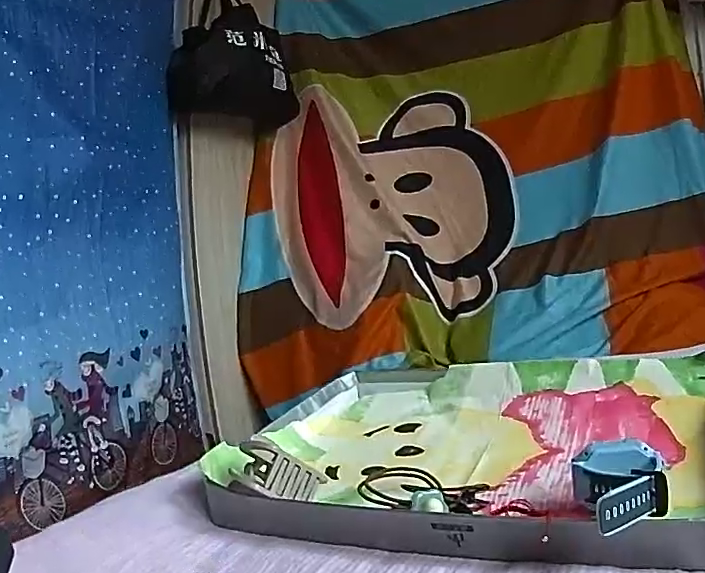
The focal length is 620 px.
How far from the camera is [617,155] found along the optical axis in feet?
4.884

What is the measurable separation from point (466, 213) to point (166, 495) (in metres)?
1.354

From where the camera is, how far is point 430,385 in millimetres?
575

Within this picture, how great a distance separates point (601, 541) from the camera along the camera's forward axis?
27.3 cm

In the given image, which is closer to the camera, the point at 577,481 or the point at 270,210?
the point at 577,481

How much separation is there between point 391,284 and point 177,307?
1.697 ft

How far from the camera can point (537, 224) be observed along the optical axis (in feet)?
5.116

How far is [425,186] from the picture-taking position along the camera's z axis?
1.697 m

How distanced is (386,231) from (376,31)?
70.0 cm

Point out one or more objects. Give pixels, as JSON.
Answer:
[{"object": "small pale green bead", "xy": [433, 500]}]

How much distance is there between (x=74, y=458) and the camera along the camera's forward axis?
1023mm

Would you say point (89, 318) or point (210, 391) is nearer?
point (89, 318)

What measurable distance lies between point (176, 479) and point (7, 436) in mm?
631

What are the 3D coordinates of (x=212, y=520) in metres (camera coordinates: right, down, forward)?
(-0.103, 0.156, 0.399)

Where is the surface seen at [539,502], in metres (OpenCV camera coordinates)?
(0.117, 0.136, 0.358)

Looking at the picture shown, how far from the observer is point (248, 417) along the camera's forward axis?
164.0 centimetres

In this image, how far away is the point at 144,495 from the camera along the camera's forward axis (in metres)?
0.423

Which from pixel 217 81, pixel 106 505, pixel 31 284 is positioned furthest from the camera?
pixel 217 81
